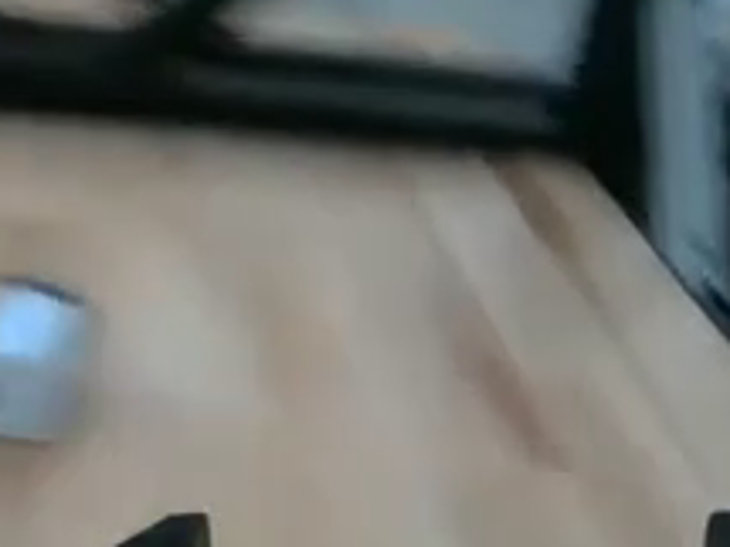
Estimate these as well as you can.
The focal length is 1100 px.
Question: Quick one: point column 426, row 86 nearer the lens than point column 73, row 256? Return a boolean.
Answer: false

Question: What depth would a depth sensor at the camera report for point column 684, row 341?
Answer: Around 41.1 cm.

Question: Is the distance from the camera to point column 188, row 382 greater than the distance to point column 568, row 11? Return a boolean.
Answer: false

